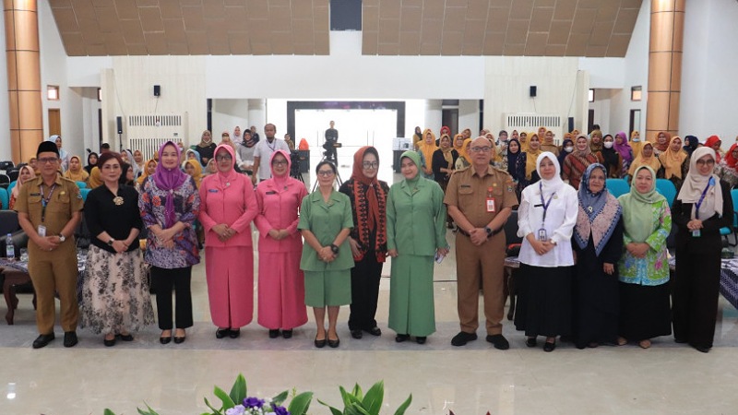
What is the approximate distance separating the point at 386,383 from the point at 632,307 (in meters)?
1.99

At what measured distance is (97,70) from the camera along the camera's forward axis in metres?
15.2

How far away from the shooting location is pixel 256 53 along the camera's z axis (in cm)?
1513

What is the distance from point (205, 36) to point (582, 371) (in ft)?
39.7

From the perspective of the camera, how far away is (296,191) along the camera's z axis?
17.7 feet

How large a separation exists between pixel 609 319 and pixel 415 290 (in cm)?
142

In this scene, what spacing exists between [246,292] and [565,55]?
11.7m

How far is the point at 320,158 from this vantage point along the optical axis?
71.2ft

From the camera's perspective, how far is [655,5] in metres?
13.8

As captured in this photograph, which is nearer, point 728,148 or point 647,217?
point 647,217

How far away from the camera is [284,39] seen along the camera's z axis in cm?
1490

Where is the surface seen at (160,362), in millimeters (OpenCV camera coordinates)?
(-1421, 1062, 4945)

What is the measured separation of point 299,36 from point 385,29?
1.77 m

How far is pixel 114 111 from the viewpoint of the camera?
15.4m

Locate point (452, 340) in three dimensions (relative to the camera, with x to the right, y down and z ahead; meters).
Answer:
(0.62, 0.99, 5.37)

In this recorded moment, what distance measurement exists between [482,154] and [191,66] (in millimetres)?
11290

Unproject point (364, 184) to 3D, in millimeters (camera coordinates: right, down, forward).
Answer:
(-31, -170, 5438)

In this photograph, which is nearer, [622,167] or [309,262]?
[309,262]

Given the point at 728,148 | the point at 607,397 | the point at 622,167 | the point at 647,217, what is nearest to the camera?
the point at 607,397

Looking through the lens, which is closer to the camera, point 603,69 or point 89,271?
point 89,271

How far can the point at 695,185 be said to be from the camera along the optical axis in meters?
5.24

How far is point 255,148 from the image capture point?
35.2 ft

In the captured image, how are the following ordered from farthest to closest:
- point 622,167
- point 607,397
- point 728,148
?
1. point 728,148
2. point 622,167
3. point 607,397
